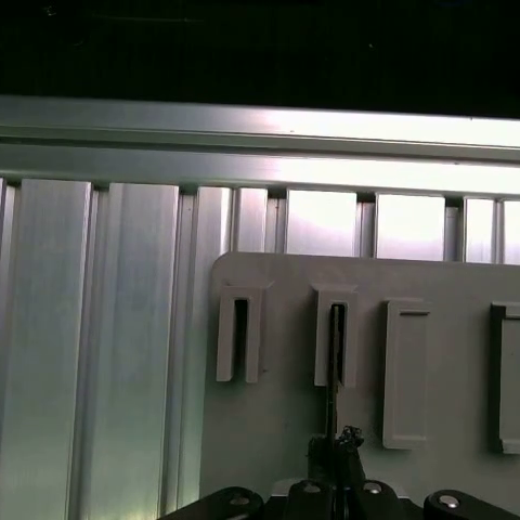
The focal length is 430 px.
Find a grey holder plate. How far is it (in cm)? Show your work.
Position in the image: (473, 363)
Edges: (423, 499), (434, 263)
Size in pixels = √((434 − 423)² + (499 − 263)²) = 236 px
True size ≈ 10.0 cm
Distance from the camera = focal length × true size ÷ size in pixels = 430 × 10.0 ÷ 236 = 18.2 cm
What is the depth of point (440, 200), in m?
0.19
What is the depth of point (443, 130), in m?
0.19
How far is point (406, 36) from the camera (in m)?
0.88
